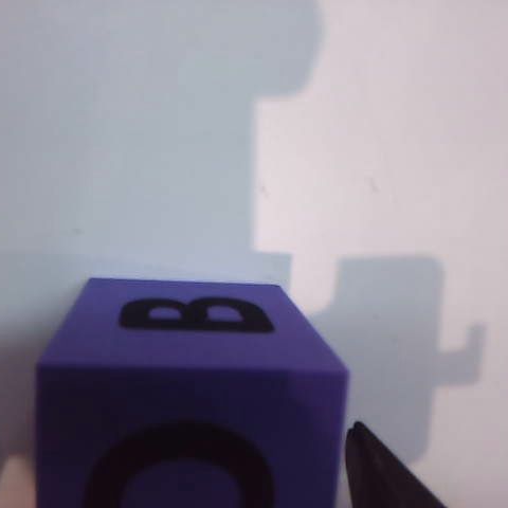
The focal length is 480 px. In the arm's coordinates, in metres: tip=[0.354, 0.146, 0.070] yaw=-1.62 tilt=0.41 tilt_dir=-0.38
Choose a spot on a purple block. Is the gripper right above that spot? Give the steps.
Purple block: pixel (192, 393)
Spot straight below the gripper: (172, 439)
Gap right in the picture: about 0.003 m
Gap up in the picture: about 0.017 m
Picture right, in the arm's axes = (cos(yaw), sin(yaw)) = (cos(-1.62), sin(-1.62)) = (-0.049, -0.999)
Picture up, in the arm's axes = (-sin(yaw), cos(yaw)) = (0.999, -0.049)
Move = gap right * picture right + gap up * picture up = 0.003 * (-0.049, -0.999) + 0.017 * (0.999, -0.049) = (0.017, -0.004) m
Target = tip + move = (0.354, 0.146) + (0.017, -0.004) = (0.371, 0.142) m
Length of the move = sqrt(0.017^2 + (-0.004)^2) = 0.017 m
Lined up (within 0.02 m)? 0.017 < 0.02, so yes
